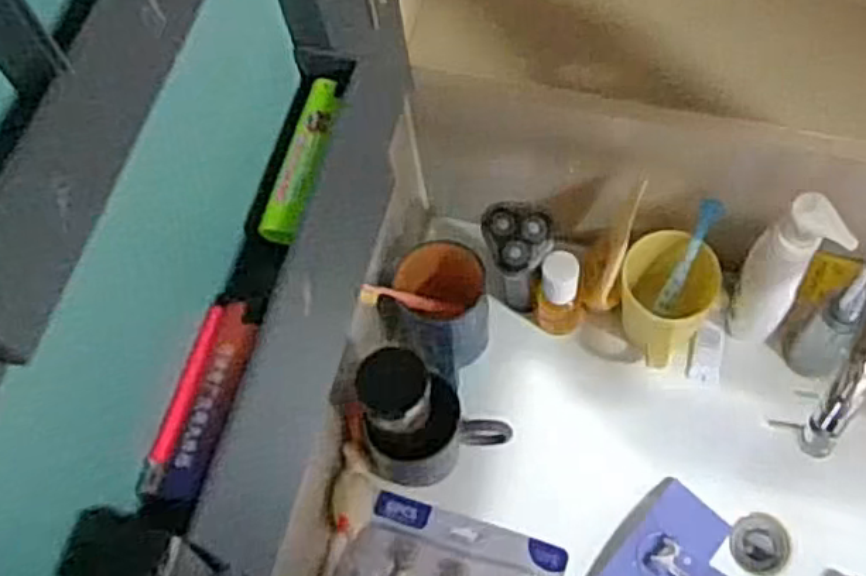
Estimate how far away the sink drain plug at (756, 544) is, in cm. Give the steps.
Opposite edges: (760, 512), (760, 575)
Physical size ~ 6.7 cm
Apparent size = 575 - 512 = 63 px
Focal length ~ 870 px
Depth = focal length * physical size / apparent size = 870 * 6.7 / 63 = 92.5 cm
